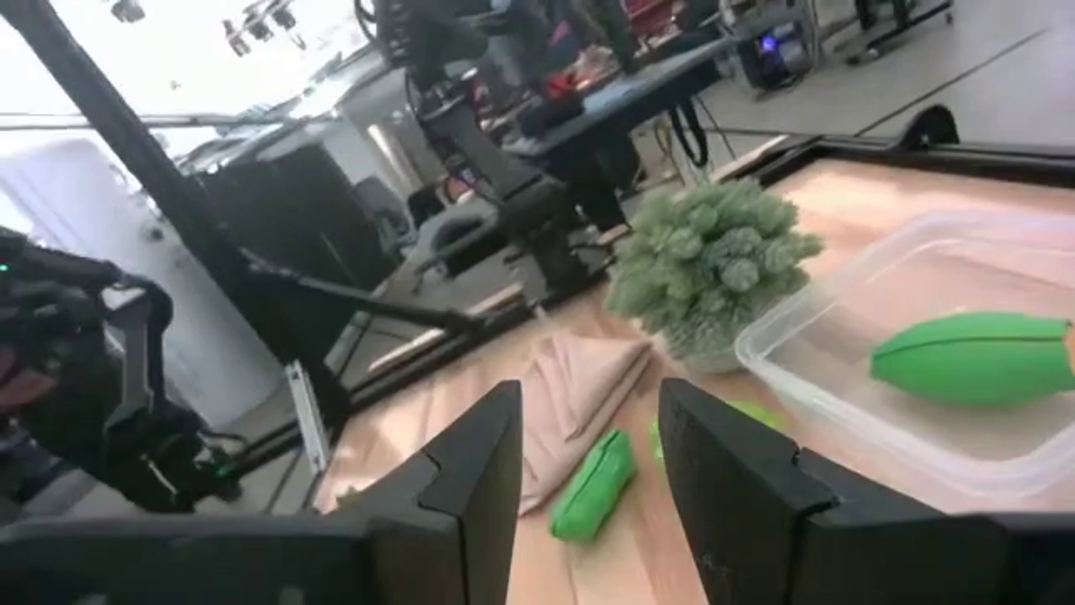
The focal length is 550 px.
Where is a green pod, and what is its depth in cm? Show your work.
Location: (971, 360)
Edges: (973, 313), (973, 407)
Span in the image = 407 - 313 = 94 px
Real span ≈ 4.8 cm
Depth = focal length × real span / span in the image = 550 × 4.8 / 94 = 28.1 cm
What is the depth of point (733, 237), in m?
0.36
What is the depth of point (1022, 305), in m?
0.34
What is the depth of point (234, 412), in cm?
395.3
